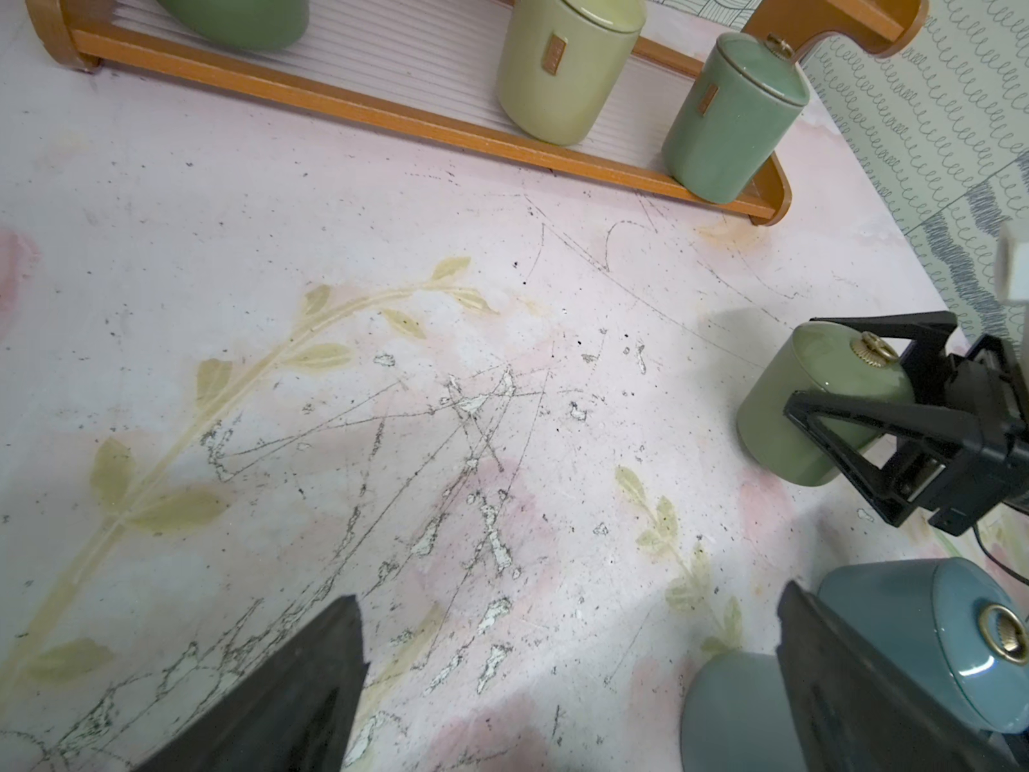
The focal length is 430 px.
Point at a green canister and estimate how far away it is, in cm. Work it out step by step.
Position in the image: (747, 98)
Opposite edges: (690, 91), (780, 139)
Size in pixels = √((780 − 690)² + (139 − 91)²) = 102 px
True size ≈ 7.5 cm
Distance from the camera = focal length × true size / size in pixels = 430 × 7.5 / 102 = 31.6 cm
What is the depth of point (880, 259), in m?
0.523
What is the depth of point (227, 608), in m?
0.165
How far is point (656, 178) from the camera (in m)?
0.345
